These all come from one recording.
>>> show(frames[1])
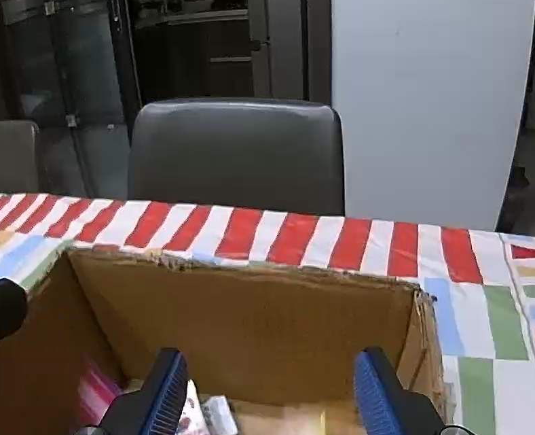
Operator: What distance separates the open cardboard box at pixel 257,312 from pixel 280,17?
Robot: 1.321 m
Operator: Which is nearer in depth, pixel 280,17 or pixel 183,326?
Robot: pixel 183,326
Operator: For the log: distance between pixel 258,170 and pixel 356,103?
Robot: 0.682 m
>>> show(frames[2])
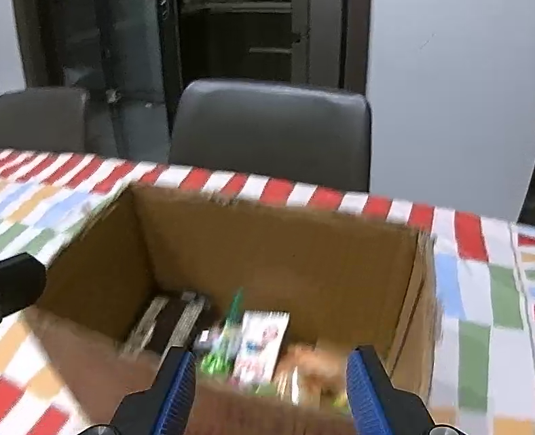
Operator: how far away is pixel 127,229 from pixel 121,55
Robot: 1.602 m
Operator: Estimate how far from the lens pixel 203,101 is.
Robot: 0.776 m
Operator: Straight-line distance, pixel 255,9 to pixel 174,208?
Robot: 3.270 m
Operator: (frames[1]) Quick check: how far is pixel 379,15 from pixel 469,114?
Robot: 0.405 m
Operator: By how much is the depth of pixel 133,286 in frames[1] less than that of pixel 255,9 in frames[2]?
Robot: 2.859 m
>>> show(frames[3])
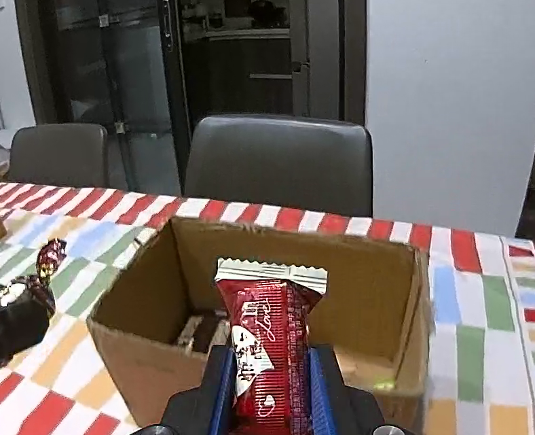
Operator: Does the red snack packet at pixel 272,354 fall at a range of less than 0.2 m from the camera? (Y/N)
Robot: Y
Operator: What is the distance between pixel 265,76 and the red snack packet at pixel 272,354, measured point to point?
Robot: 3.557 m
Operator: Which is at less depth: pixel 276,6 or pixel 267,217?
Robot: pixel 267,217
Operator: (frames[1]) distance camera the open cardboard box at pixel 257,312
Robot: 0.252 m
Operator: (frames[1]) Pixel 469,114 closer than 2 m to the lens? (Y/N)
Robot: Y
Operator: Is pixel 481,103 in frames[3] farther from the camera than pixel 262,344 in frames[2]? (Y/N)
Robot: Y
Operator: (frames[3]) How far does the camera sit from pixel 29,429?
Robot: 0.344 m
